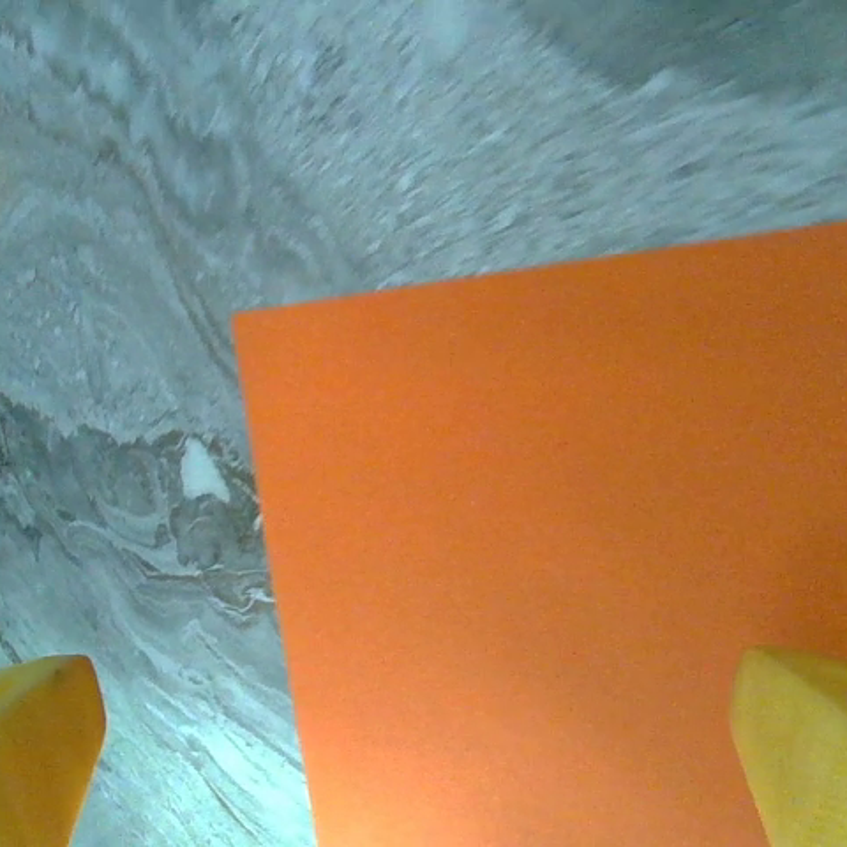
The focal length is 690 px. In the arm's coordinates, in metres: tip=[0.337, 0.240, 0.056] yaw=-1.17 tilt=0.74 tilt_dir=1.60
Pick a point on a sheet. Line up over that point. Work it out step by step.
Sheet: pixel (602, 530)
Where the gripper would land: (562, 585)
Gap right in the image ≈ 0.008 m
Gap up in the image ≈ 0.013 m
Image right, in the arm's axes = (cos(yaw), sin(yaw)) = (cos(-1.17), sin(-1.17)) = (0.390, -0.921)
Image up, in the arm's axes = (-sin(yaw), cos(yaw)) = (0.921, 0.390)
Move = gap right × image right + gap up × image up = 0.008 × (0.390, -0.921) + 0.013 × (0.921, 0.390) = (0.015, -0.002) m
Goal = tip + move = (0.337, 0.240) + (0.015, -0.002) = (0.352, 0.238) m
Length of the move = √(0.015² + (-0.002)²) = 0.015 m
Lined up before the move (within 0.02 m)? 0.015 < 0.02, so yes
